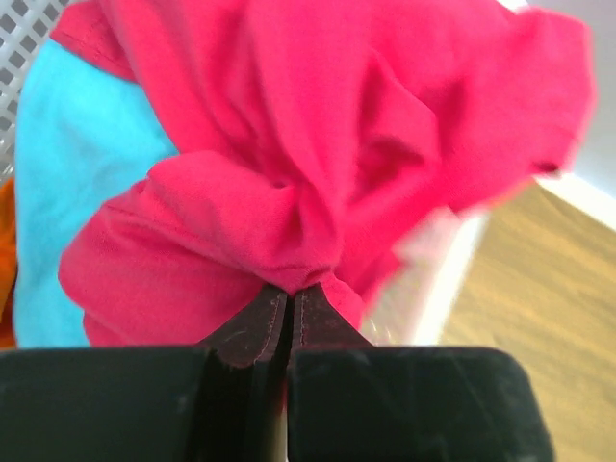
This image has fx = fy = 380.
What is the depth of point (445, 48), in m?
0.164
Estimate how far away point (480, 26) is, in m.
0.167
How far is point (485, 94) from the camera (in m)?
0.171
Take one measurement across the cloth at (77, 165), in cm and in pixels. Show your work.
Physical size ≈ 13.5 cm
Edges: (14, 305), (117, 78)
Size in pixels = √((117 - 14)² + (305 - 78)²) = 249 px
